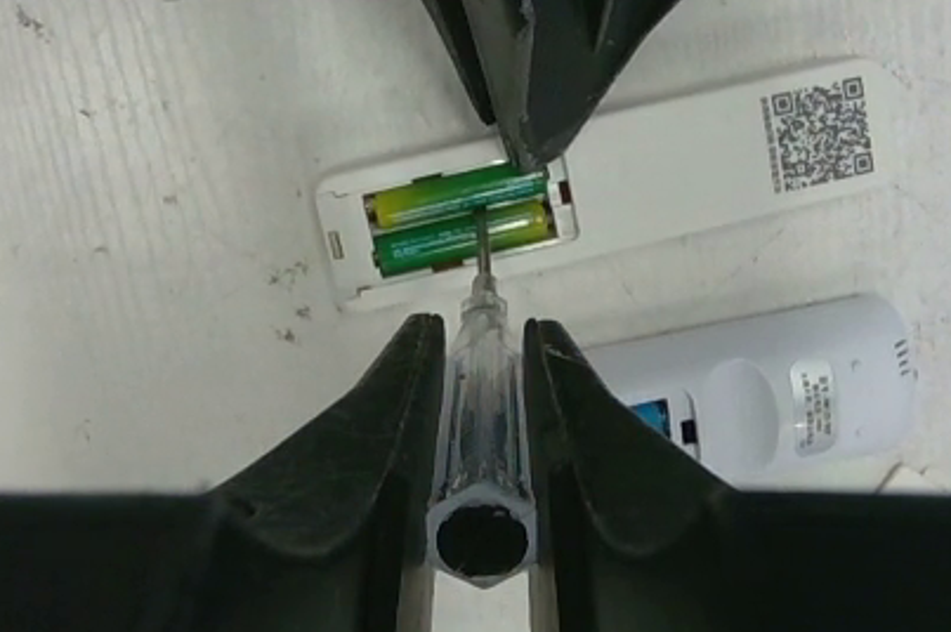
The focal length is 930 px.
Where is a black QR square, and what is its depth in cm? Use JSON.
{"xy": [817, 123], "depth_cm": 24.7}
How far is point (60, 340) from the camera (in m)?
0.237
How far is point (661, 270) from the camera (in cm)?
25.9
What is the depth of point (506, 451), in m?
0.110
